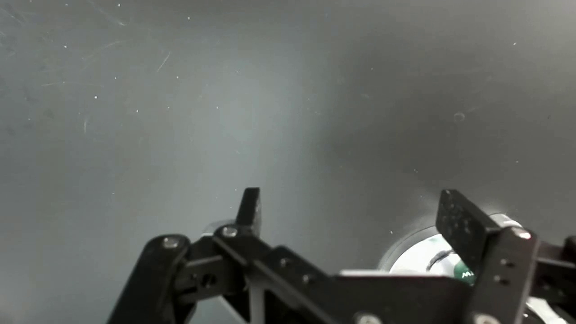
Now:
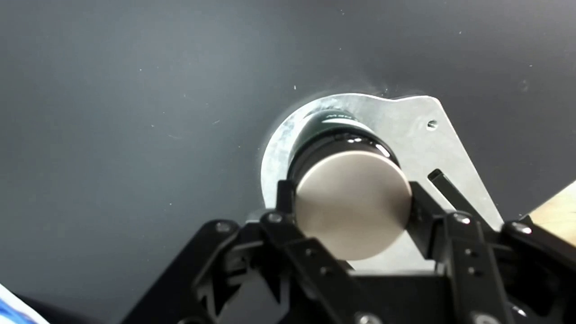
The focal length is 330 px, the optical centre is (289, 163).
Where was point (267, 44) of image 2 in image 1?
[360, 206]
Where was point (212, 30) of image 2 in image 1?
[316, 207]
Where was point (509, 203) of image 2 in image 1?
out of view
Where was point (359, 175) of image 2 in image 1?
out of view
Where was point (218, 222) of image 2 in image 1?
on the gripper
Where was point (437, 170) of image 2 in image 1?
hidden
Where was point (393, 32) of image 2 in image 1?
[460, 173]
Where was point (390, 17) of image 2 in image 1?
[455, 164]
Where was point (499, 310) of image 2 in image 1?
on the gripper
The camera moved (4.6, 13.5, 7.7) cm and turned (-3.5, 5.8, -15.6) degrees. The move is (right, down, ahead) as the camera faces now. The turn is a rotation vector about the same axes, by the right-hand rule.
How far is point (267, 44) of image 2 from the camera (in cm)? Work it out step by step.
In image 1: (360, 206)
Lens distortion: small
Corrected for the turn = (360, 206) rotated by (3.5, -5.8, 15.6) degrees = (315, 198)
Parallax in y = 198 - 44 = 154 px
Pixels from centre = 198 - 163 = 35 px
Depth = (focal length · move down - pixels from centre · move ahead) / parallax = (330 · 13.5 - 35 · 7.7) / 154 = (4455 - 269.5) / 154 = 4185.5 / 154 = 27.2 cm
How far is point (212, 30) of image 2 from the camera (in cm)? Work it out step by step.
In image 1: (316, 207)
Lens distortion: small
Corrected for the turn = (316, 207) rotated by (3.5, -5.8, 15.6) degrees = (273, 188)
Parallax in y = 188 - 30 = 158 px
Pixels from centre = 188 - 163 = 25 px
Depth = (focal length · move down - pixels from centre · move ahead) / parallax = (330 · 13.5 - 25 · 7.7) / 158 = (4455 - 192.5) / 158 = 4262.5 / 158 = 27.0 cm
